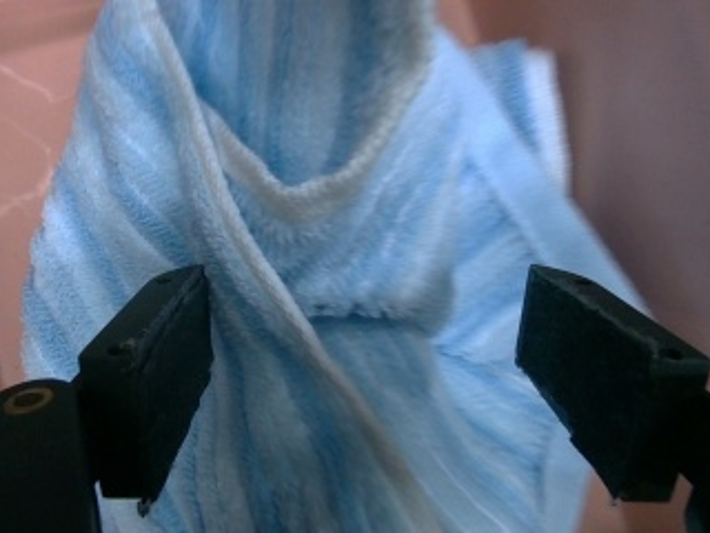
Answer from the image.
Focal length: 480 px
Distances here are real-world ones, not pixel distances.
How far apart, point to point, are pixel column 360, row 216 and pixel column 333, row 161? Roughly is fine. 13 millimeters
Measure how far pixel column 509, row 218 and the towel at column 331, row 256 are from each other. Roughly is fine. 55 millimeters
Give me the range from the camera to pixel column 349, row 418. Roughly is fine. 96 millimeters
How far is pixel column 256, row 476 from me, looking through this camera? Roughly is fine. 99 millimeters
From this vantage point, how far off is pixel column 453, row 118? Roughly is fine. 133 millimeters
depth from camera for the towel at column 331, row 256
Roughly is fine. 106 millimeters
At what distance from the camera does pixel column 333, row 161 appear? Roughly is fine. 104 millimeters
How far away from the viewer does pixel column 360, row 216 sit? Roughly is fine. 107 millimeters
